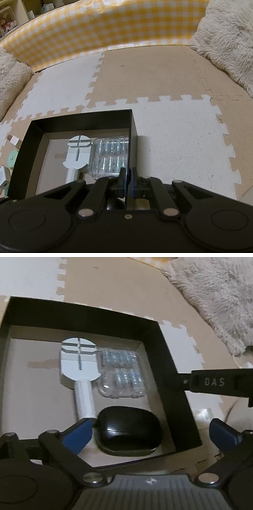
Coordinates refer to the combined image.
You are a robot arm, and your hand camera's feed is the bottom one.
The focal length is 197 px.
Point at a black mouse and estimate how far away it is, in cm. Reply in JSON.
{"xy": [129, 430], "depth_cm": 20.1}
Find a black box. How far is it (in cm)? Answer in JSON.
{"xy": [4, 351], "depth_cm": 17.9}
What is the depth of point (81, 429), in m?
0.120
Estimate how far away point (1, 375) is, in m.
0.167
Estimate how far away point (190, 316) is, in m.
0.497
